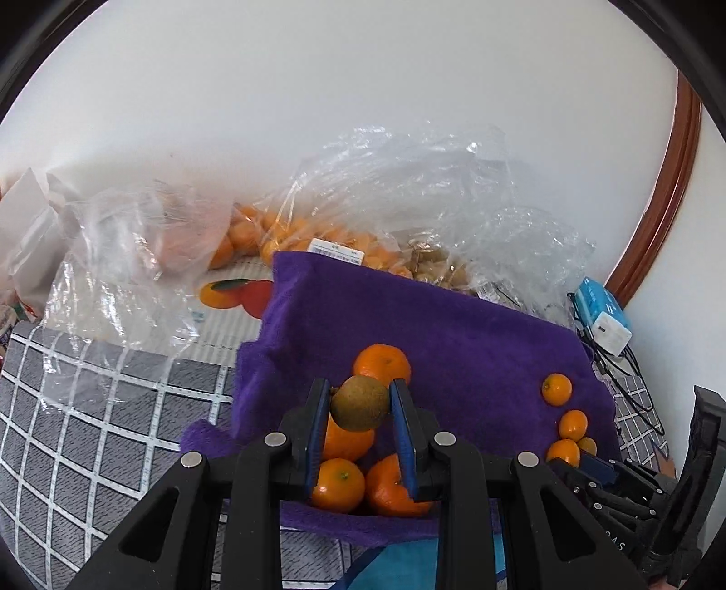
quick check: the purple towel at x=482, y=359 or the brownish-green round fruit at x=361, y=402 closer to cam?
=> The brownish-green round fruit, it seems.
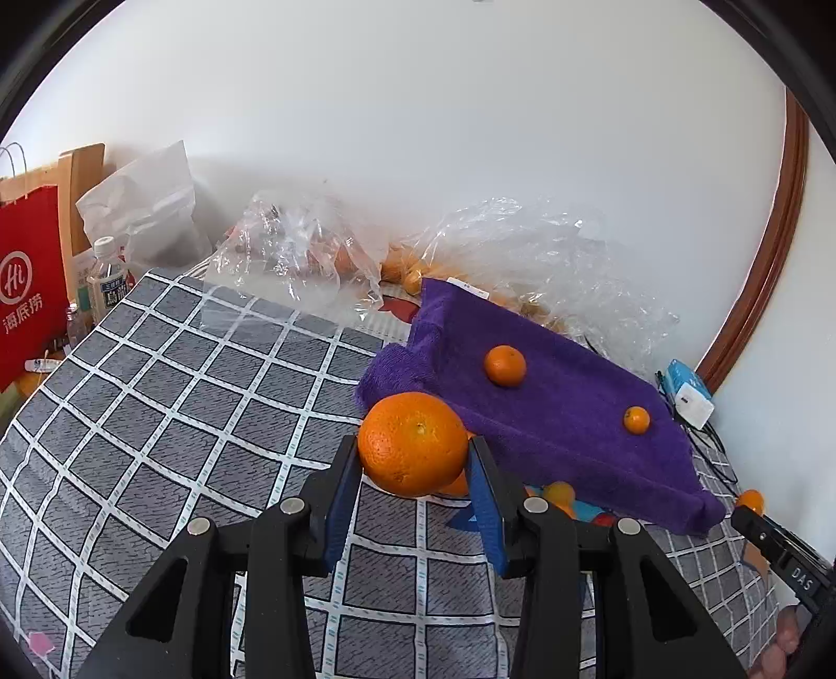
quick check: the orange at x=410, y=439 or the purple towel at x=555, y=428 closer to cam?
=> The orange, it seems.
